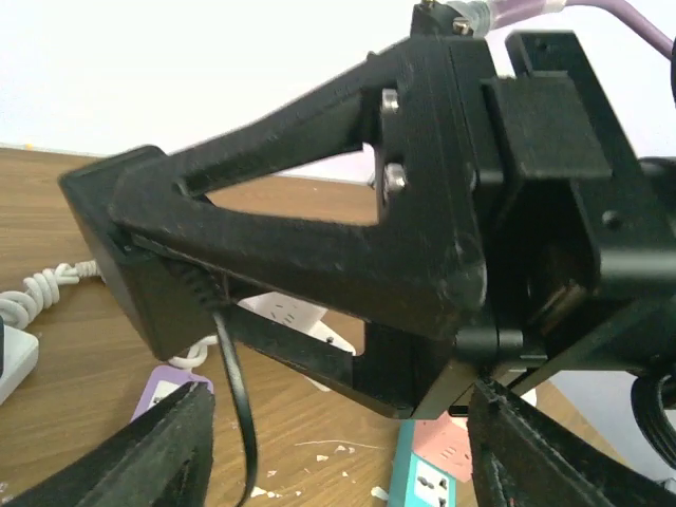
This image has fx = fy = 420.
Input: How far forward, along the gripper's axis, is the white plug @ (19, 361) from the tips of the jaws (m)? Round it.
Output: 0.15
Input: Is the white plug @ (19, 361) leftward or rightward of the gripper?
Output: left
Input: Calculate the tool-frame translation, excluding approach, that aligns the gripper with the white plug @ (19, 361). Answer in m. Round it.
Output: left 0.21, then down 0.11
